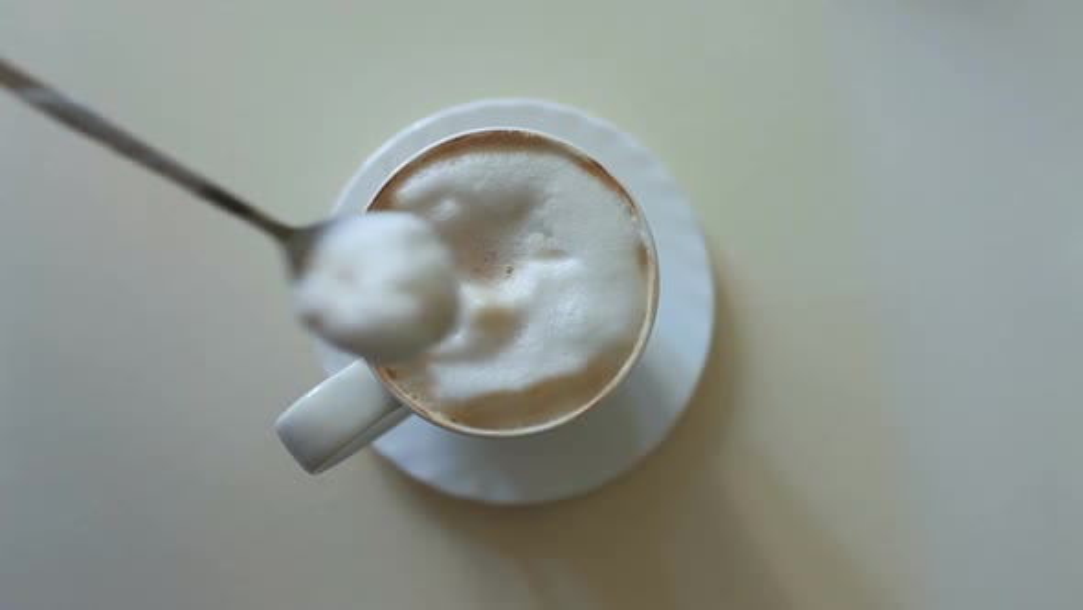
1. how far away is the cup rim from the camera in this shot
[cm] Round it.
32 centimeters
2. how far away is the foam on spoon at (379, 287) from the camera in this shot
[cm] Round it.
26 centimeters
3. how far away is the white cup from the camera in this shot
[cm] Round it.
32 centimeters
4. how far away is the white saucer from the camera in this shot
[cm] Round it.
37 centimeters
5. how far away is the point at (59, 508) from the camera in this shot
[cm] Round it.
39 centimeters
6. how far away is the point at (70, 438) from the camera in this shot
[cm] Round it.
39 centimeters
7. What's the distance to the point at (845, 416) from the camera position (cm)? Round it.
38 centimeters
